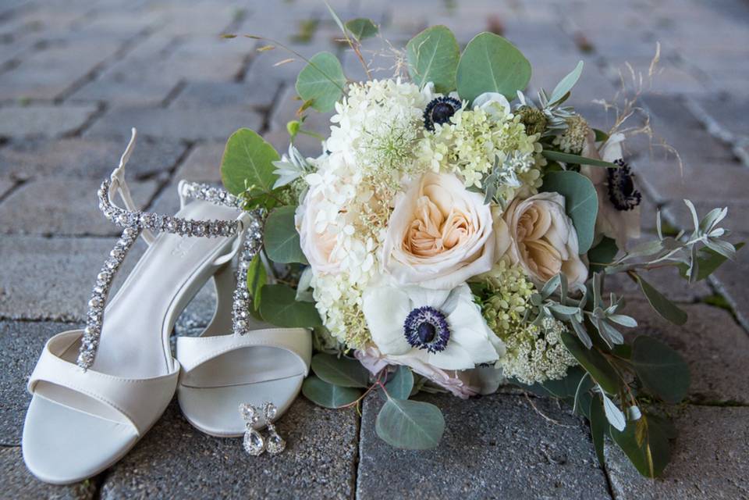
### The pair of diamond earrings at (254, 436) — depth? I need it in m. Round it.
0.62 m

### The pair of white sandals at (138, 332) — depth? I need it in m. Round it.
0.65 m

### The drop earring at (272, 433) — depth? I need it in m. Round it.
0.62 m

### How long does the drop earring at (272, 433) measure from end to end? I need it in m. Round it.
0.03 m

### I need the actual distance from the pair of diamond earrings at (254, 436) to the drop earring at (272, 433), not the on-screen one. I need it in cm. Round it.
1 cm

